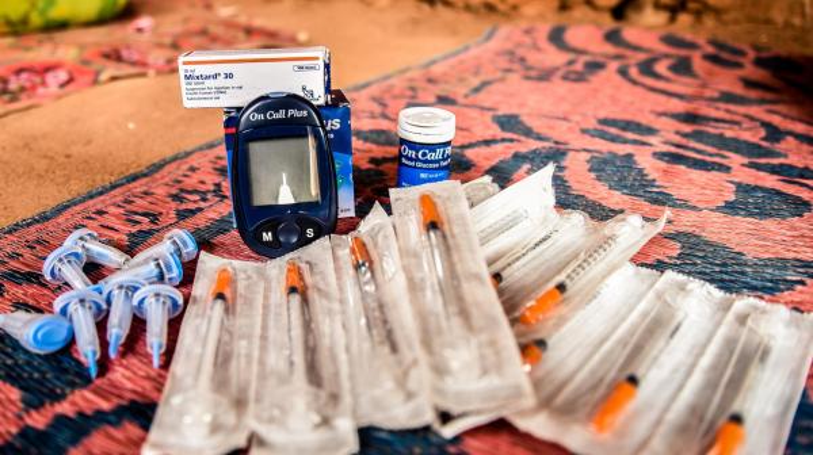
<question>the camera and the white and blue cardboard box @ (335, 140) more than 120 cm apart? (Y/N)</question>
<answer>N</answer>
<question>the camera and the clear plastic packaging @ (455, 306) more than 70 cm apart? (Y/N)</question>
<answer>N</answer>
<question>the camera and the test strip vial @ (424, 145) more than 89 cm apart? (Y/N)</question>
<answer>N</answer>
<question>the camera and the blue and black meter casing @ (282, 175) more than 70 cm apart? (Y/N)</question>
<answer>N</answer>
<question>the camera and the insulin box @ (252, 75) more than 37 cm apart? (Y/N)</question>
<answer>Y</answer>
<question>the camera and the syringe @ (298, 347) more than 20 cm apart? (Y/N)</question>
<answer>Y</answer>
